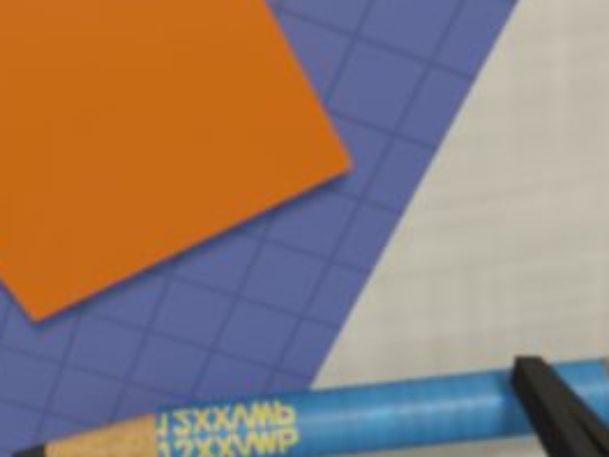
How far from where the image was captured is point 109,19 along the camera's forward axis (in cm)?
9.9

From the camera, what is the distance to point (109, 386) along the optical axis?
0.428ft

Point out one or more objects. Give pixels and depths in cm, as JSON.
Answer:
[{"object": "tile", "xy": [84, 68], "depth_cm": 10.1}, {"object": "pen", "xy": [365, 418], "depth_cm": 12.7}]

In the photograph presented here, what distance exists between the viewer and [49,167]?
0.11 m

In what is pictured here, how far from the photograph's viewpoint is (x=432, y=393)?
0.13 m

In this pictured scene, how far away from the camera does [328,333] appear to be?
129mm

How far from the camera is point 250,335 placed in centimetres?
12.8

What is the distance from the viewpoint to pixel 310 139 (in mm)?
110

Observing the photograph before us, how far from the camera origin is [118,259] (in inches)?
4.56
